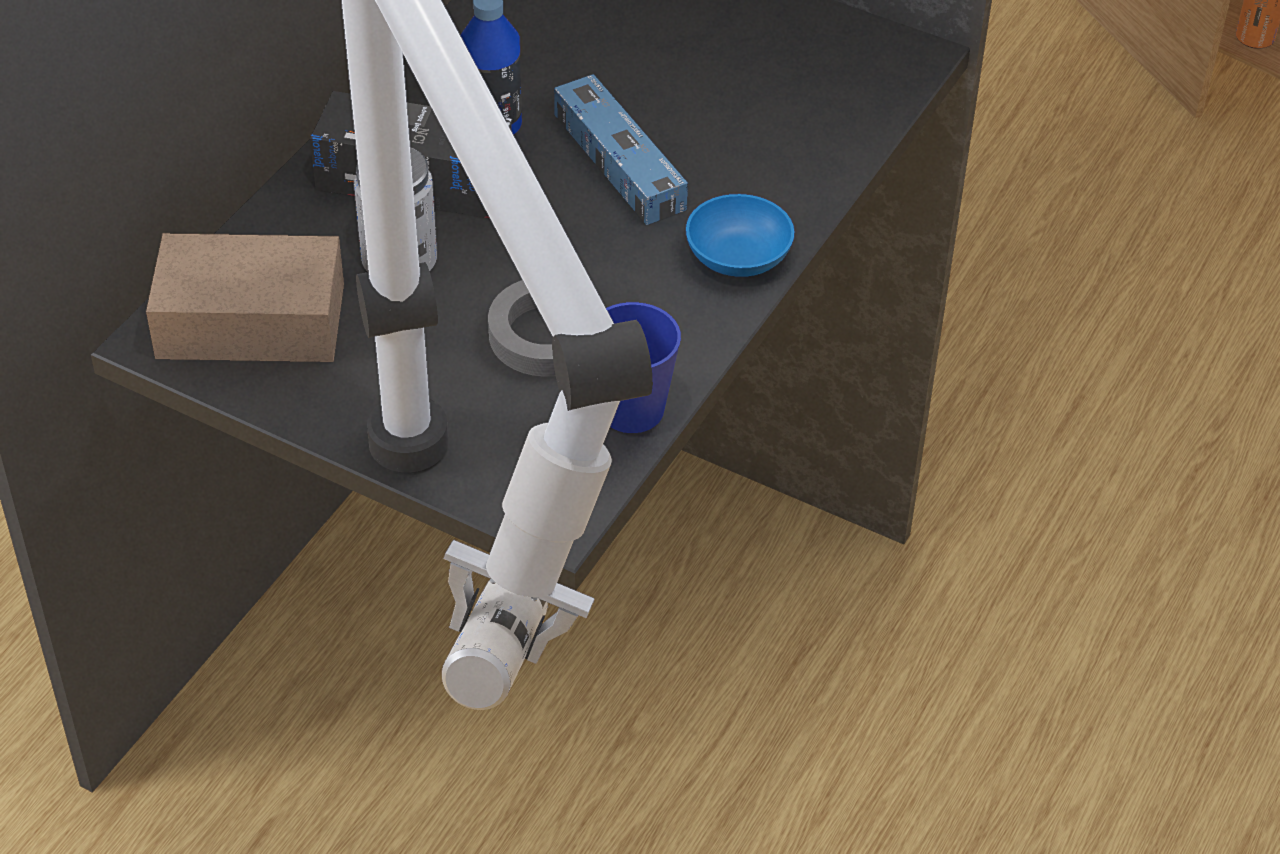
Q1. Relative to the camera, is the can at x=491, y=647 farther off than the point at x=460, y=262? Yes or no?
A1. no

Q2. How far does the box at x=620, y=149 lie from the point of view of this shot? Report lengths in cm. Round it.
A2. Depth: 247 cm.

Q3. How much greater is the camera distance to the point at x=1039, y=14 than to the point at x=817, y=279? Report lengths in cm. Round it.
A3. Around 106 cm deeper.

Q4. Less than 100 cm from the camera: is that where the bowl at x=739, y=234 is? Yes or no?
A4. no

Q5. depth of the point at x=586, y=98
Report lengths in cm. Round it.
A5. It's about 252 cm away.

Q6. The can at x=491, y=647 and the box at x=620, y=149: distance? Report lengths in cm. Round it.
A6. The distance is about 82 cm.

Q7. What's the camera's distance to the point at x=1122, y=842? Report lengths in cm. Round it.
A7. Estimated at 296 cm.

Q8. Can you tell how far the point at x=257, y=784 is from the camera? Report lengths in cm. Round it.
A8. I'd estimate 300 cm.

